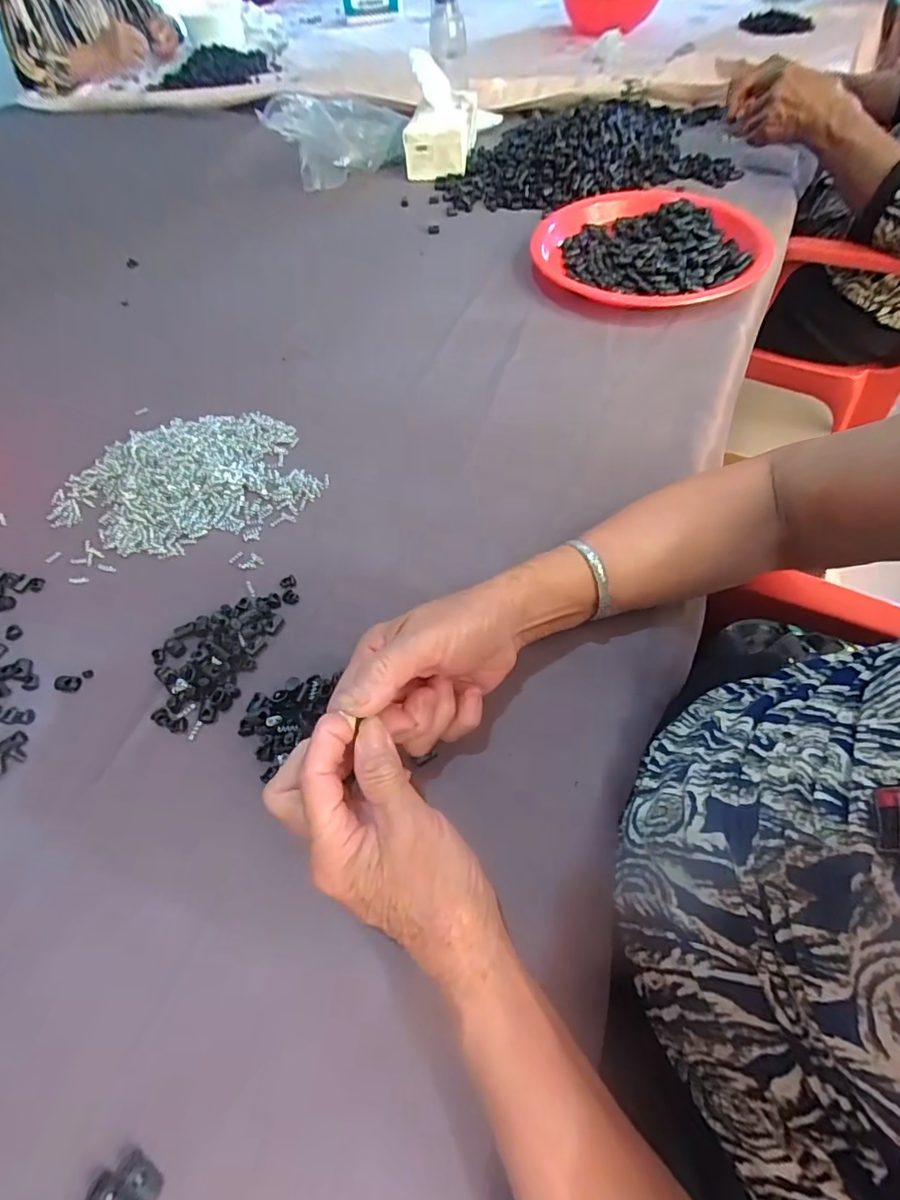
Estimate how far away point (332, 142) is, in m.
0.715
